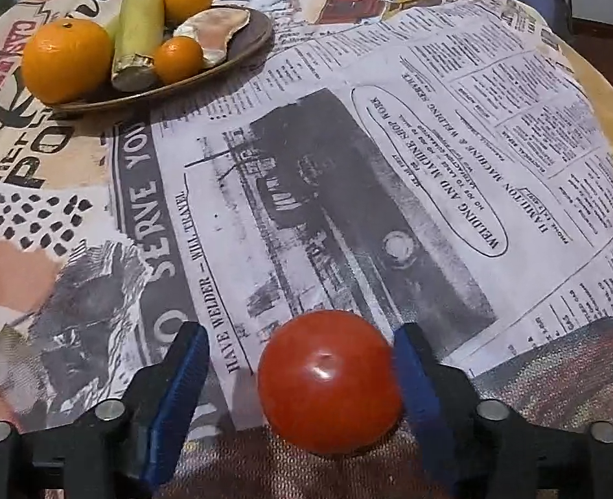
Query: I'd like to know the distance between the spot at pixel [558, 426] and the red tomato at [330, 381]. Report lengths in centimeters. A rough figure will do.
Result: Straight line: 9 cm.
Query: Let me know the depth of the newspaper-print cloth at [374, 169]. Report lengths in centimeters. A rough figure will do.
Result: 19 cm from the camera.
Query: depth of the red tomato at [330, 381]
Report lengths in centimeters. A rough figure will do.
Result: The camera is 11 cm from the red tomato at [330, 381].
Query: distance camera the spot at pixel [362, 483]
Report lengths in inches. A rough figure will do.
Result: The depth is 5 in.
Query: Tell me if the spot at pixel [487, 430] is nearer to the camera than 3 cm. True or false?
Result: false
